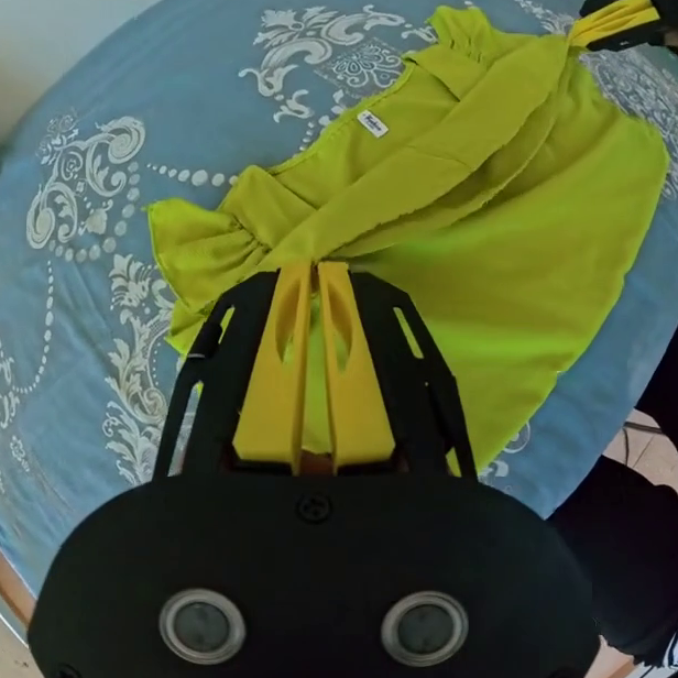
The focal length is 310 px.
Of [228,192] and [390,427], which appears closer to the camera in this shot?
[390,427]

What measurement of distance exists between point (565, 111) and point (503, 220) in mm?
197

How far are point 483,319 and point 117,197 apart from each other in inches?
16.78

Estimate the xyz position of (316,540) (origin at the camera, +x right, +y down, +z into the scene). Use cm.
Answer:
(-0.3, 3.6, 5.0)

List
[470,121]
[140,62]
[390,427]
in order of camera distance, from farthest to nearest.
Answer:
[140,62], [470,121], [390,427]

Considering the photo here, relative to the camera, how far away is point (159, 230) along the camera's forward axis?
0.244 metres

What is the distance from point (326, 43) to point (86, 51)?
0.502 metres

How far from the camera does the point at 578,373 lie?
25.8 centimetres

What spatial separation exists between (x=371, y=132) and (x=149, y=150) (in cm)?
27.4

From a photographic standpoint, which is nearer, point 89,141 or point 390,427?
point 390,427

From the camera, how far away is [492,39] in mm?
244

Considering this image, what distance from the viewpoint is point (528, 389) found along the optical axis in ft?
0.844

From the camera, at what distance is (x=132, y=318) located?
0.935 ft

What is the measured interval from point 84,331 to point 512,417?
455 millimetres

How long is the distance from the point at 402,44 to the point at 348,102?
13.9 centimetres

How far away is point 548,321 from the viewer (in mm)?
254

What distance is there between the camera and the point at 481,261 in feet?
0.847

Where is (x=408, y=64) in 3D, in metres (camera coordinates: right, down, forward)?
(0.091, -0.315, 0.265)

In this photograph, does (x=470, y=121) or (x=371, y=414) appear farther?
(x=470, y=121)

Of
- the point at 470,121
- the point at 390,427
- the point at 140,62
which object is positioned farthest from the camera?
the point at 140,62

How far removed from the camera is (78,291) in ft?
0.946

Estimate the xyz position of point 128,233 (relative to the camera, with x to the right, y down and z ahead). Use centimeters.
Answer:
(-24.0, -11.0, 28.7)

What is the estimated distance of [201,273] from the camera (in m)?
0.253
